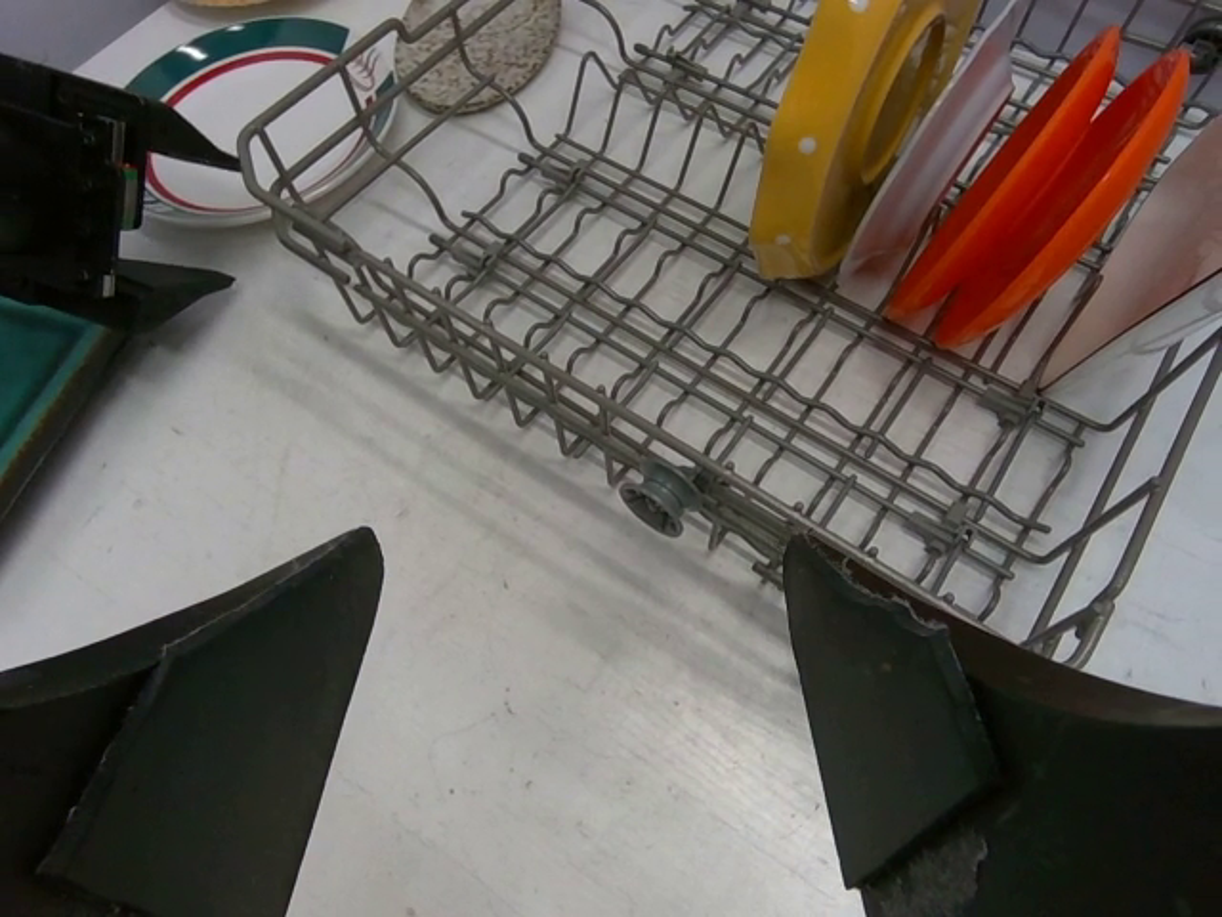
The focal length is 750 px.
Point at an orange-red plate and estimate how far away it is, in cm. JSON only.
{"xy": [1096, 182], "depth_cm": 27.9}
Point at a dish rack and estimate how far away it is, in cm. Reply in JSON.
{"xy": [558, 256], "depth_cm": 44.3}
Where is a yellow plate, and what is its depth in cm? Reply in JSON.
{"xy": [875, 62], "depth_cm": 28.2}
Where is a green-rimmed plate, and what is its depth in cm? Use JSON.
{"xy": [226, 75], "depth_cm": 52.8}
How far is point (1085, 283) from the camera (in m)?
0.41
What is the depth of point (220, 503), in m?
0.39
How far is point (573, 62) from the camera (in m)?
0.53
